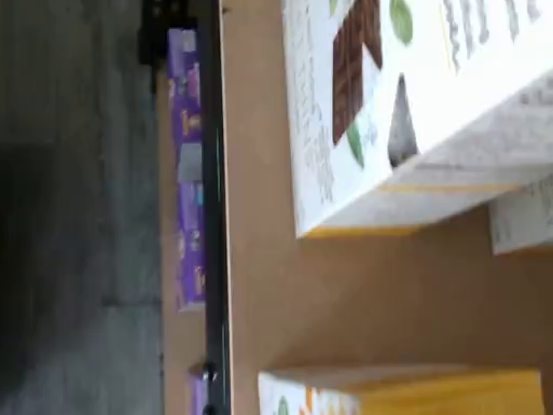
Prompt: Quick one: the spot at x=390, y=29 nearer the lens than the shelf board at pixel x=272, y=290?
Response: yes

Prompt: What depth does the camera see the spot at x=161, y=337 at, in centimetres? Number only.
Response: 96.5

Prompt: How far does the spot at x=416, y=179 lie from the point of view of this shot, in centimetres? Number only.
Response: 18.3

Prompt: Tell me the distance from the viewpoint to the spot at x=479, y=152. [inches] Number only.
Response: 6.3

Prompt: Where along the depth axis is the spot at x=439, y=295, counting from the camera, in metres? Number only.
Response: 0.291

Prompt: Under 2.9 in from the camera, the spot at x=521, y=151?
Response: no

